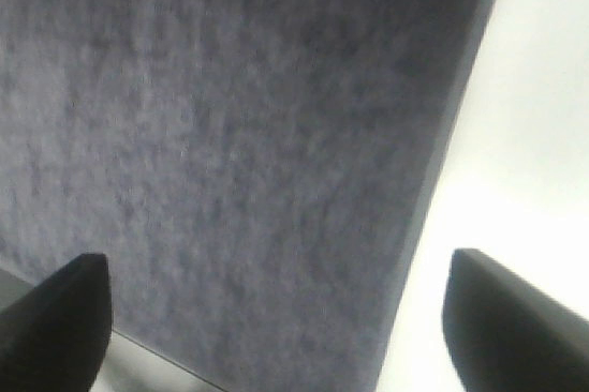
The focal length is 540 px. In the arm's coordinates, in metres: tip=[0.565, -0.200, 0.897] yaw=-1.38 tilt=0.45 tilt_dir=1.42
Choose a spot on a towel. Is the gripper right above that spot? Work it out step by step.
Towel: at (211, 125)
Going straight down, the gripper lands at: (398, 155)
Error right in the image ≈ -0.101 m
Error up in the image ≈ 0.006 m
Image right, in the arm's axes = (cos(yaw), sin(yaw)) = (cos(-1.38), sin(-1.38)) = (0.190, -0.982)
Image up, in the arm's axes = (-sin(yaw), cos(yaw)) = (0.982, 0.190)
Move = error right · image right + error up · image up = -0.101 · (0.190, -0.982) + 0.006 · (0.982, 0.190) = (-0.013, 0.100) m
Goal = tip + move = (0.565, -0.200) + (-0.013, 0.100) = (0.552, -0.100) m
Distance to move = √((-0.013)² + 0.100²) = 0.101 m
Lined up (within 0.02 m)? 0.101 ≥ 0.02, so no
